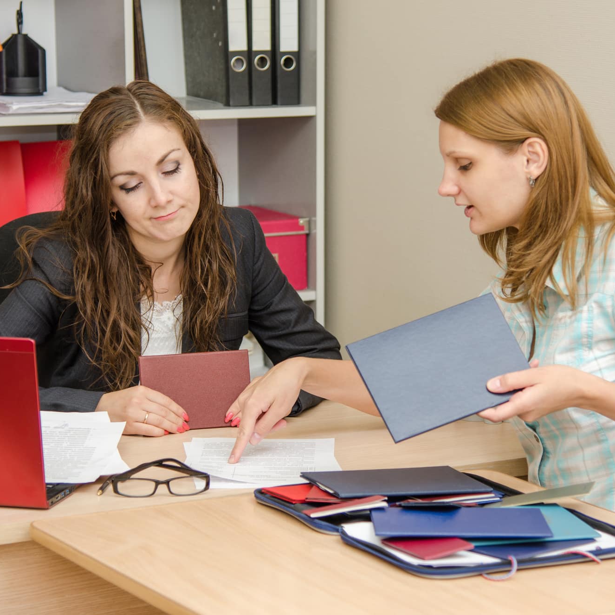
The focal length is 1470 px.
**Question:** real length of the navy blue folder at (396, 482)? Use m.
**Answer:** 0.22 m

**Question:** From where the camera stands, is the printed document at (259, 460) or the teal notebook at (556, 525) closer?
**Answer:** the teal notebook

